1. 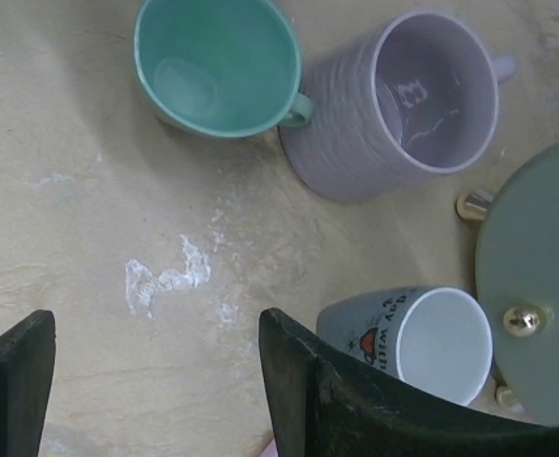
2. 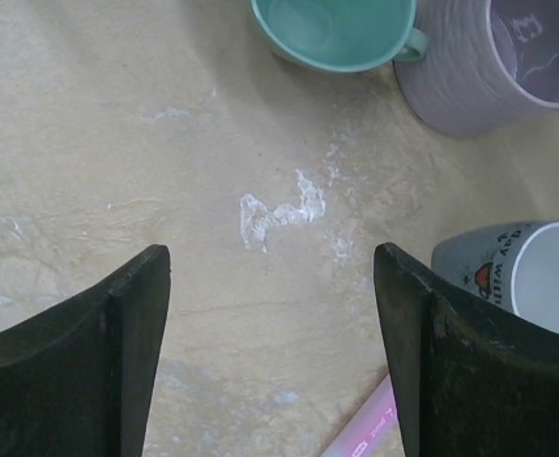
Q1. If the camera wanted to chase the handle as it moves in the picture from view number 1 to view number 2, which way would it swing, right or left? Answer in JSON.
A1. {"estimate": "right"}

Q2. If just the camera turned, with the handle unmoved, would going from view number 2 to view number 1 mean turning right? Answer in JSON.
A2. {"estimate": "yes"}

